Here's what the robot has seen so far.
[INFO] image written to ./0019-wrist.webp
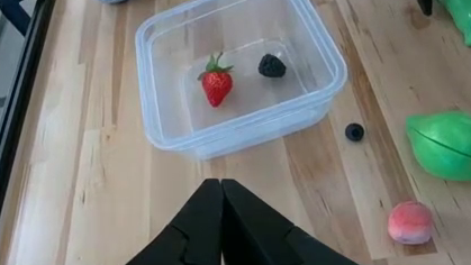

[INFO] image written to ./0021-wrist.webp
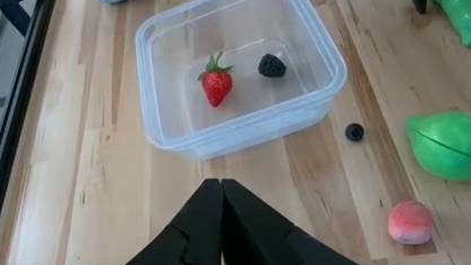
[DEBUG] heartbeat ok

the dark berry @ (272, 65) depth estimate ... 14.4 inches.
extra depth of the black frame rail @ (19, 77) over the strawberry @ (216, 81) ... 4.5 inches.
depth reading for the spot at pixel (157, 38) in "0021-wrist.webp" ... 14.9 inches.
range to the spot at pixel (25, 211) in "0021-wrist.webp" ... 14.3 inches.
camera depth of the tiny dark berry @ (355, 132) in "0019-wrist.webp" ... 12.7 inches.
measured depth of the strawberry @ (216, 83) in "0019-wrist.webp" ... 14.1 inches.
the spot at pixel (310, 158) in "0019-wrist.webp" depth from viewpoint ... 12.7 inches.
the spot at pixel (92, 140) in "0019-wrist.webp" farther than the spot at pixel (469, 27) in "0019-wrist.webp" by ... 2.4 inches.
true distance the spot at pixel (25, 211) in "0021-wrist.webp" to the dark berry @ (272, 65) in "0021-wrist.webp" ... 11.8 inches.
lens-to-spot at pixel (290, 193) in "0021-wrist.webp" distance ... 12.2 inches.
